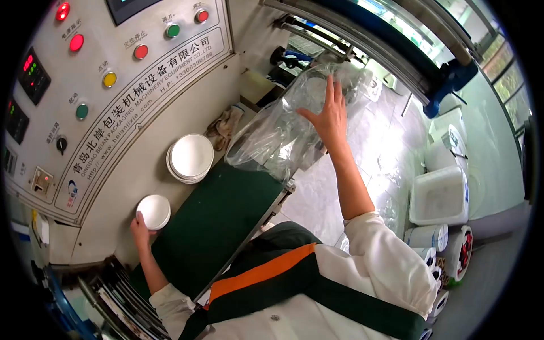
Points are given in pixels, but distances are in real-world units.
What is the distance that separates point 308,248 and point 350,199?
0.496 ft

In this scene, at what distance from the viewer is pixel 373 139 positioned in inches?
64.35

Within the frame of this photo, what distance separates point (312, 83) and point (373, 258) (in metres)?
0.562

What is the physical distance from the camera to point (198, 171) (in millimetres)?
446

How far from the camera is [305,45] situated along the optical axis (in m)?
1.714

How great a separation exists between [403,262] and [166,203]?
55.5 cm

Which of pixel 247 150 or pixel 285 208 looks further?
pixel 285 208

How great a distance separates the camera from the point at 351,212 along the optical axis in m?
0.347

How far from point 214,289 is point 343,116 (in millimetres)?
437

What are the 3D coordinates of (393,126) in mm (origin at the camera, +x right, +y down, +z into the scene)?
(1529, -424, 1749)

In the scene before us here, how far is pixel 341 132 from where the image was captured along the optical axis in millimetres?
339

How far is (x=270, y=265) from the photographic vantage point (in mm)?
254

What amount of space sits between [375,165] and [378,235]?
1.577 meters

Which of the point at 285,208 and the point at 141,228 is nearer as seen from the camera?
the point at 141,228

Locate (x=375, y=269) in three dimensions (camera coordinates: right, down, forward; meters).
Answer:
(0.131, 0.135, 0.156)

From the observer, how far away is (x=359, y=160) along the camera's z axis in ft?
5.003

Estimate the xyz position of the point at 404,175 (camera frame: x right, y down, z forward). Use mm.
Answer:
(1479, 158, 1509)

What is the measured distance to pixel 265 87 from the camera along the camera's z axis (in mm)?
623

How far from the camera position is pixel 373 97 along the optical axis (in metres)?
1.397

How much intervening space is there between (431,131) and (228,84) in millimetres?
2803
